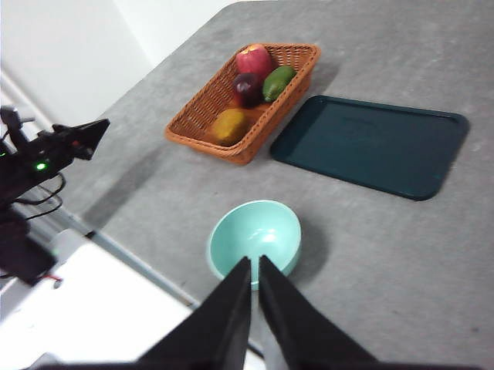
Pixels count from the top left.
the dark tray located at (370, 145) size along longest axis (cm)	27.1
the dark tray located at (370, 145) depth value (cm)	53.4
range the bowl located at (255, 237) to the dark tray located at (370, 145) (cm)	22.8
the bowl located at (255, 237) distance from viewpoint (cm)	48.2
